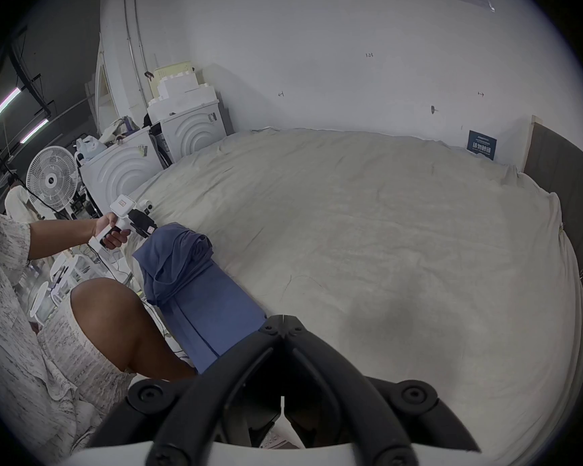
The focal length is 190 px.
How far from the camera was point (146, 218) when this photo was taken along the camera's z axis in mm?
426

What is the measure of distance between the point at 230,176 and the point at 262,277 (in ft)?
1.597

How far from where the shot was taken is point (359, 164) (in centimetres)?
57.1

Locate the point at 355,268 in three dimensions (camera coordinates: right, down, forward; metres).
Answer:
(0.106, 0.059, 0.300)

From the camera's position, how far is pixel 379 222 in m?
0.365

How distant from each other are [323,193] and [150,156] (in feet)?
4.175

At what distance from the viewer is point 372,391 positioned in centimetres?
4.4

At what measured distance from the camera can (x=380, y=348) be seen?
0.660 ft

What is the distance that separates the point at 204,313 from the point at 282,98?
4.559 ft

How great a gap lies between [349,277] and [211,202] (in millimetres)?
451

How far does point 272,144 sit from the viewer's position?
2.940 feet

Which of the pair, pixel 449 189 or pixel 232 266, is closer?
pixel 232 266

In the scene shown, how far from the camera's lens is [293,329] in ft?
0.277

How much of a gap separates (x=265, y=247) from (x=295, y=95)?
118.9 cm

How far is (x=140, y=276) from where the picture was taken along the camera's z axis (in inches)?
16.08

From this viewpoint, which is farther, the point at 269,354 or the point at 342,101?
the point at 342,101

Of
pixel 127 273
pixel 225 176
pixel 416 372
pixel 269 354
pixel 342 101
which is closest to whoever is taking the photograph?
pixel 269 354

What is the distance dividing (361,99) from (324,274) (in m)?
1.064

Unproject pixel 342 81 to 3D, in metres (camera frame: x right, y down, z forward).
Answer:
(0.301, -0.877, 0.853)

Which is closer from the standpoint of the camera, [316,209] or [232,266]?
[232,266]

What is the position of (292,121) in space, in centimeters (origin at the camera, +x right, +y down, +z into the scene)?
(1.4, -79.9, 122.0)

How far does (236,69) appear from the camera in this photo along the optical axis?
1124 millimetres

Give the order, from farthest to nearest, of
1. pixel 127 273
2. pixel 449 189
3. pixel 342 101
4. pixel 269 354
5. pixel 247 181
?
pixel 127 273
pixel 342 101
pixel 247 181
pixel 449 189
pixel 269 354
